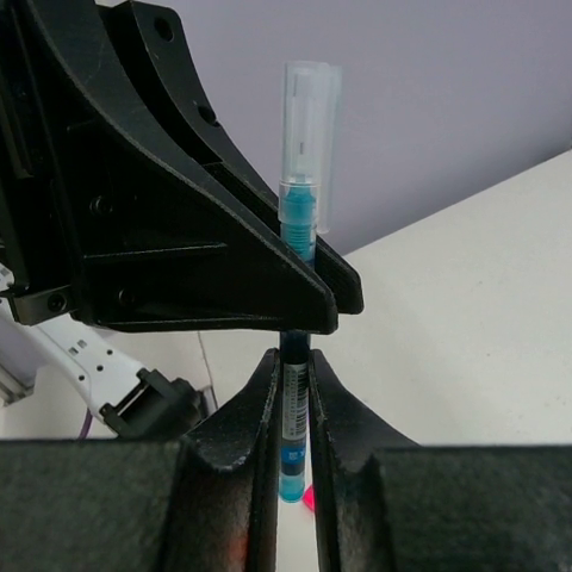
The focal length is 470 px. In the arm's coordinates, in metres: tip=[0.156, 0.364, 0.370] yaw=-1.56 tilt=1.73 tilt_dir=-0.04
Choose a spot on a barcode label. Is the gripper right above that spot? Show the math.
Barcode label: pixel (294, 374)
Spot straight below the gripper: (295, 349)
Gap right in the image ≈ 0.001 m
Gap up in the image ≈ -0.014 m
Image right, in the arm's axes = (cos(yaw), sin(yaw)) = (cos(-1.56), sin(-1.56)) = (0.011, -1.000)
Image up, in the arm's axes = (-sin(yaw), cos(yaw)) = (1.000, 0.011)
Move = gap right × image right + gap up × image up = 0.001 × (0.011, -1.000) + (-0.014) × (1.000, 0.011) = (-0.014, -0.001) m
Goal = tip + move = (0.156, 0.364) + (-0.014, -0.001) = (0.142, 0.363) m
Distance to move = √((-0.014)² + (-0.001)²) = 0.014 m
Lined up (within 0.02 m)? 0.014 < 0.02, so yes
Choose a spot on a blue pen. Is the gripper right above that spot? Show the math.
Blue pen: pixel (305, 217)
Spot straight below the gripper: (295, 349)
Gap right in the image ≈ 0.016 m
Gap up in the image ≈ 0.002 m
Image right, in the arm's axes = (cos(yaw), sin(yaw)) = (cos(-1.56), sin(-1.56)) = (0.011, -1.000)
Image up, in the arm's axes = (-sin(yaw), cos(yaw)) = (1.000, 0.011)
Move = gap right × image right + gap up × image up = 0.016 × (0.011, -1.000) + 0.002 × (1.000, 0.011) = (0.002, -0.016) m
Goal = tip + move = (0.156, 0.364) + (0.002, -0.016) = (0.158, 0.348) m
Distance to move = √(0.002² + (-0.016)²) = 0.016 m
Lined up (within 0.02 m)? 0.016 < 0.02, so yes
